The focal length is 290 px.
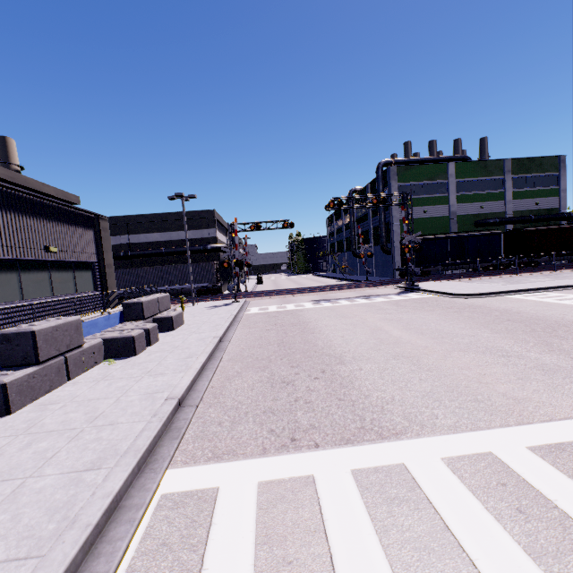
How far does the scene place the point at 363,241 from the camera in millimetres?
50594

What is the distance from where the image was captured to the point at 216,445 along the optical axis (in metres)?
5.24

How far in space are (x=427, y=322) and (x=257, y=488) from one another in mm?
11612

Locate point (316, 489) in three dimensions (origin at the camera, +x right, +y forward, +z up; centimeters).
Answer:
(42, 402, -285)

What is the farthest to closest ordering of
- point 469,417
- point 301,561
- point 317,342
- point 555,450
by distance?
1. point 317,342
2. point 469,417
3. point 555,450
4. point 301,561

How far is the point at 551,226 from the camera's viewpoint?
34.9 metres

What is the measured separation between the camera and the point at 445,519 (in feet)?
11.2

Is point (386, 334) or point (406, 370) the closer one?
point (406, 370)

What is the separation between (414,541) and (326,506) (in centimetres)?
106

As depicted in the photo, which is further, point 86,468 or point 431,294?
point 431,294

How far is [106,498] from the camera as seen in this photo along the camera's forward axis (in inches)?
149

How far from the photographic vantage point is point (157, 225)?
36.6 metres

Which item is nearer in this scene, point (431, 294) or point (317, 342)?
point (317, 342)

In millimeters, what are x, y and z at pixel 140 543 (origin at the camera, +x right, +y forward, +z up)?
(-1746, 3418, -3071)

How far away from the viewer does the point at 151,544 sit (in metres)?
3.39

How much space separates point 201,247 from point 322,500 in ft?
114

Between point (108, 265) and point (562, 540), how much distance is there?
60.5ft

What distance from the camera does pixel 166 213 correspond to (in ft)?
119

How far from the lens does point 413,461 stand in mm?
4410

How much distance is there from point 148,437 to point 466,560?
4.87 meters

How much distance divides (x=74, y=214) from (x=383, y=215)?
35.1m

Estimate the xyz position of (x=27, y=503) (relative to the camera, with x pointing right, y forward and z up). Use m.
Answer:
(-3.48, 3.85, -2.92)

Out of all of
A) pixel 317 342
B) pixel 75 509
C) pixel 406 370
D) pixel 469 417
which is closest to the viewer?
pixel 75 509
